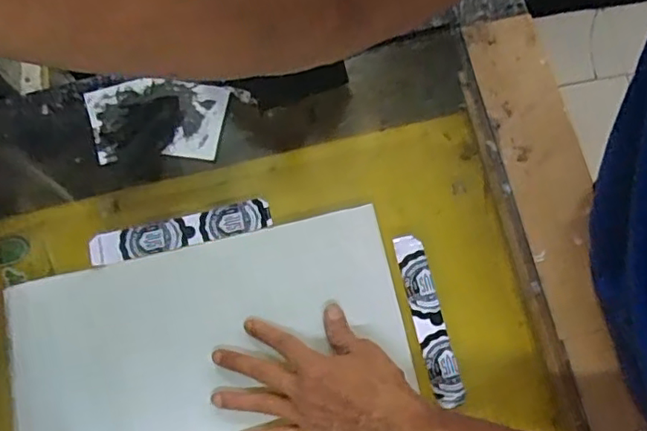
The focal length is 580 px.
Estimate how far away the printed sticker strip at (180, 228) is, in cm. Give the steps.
Edges: (89, 254), (270, 211)
Physical size ≈ 17.7 cm
Size in pixels = √((270 − 89)² + (254 − 211)²) = 186 px
Depth = focal length × physical size ÷ size in pixels = 580 × 17.7 ÷ 186 = 55.2 cm
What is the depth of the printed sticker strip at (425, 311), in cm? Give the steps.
Edges: (403, 235), (453, 407)
Physical size ≈ 16.3 cm
Size in pixels = √((453 − 403)² + (407 − 235)²) = 179 px
Depth = focal length × physical size ÷ size in pixels = 580 × 16.3 ÷ 179 = 52.8 cm
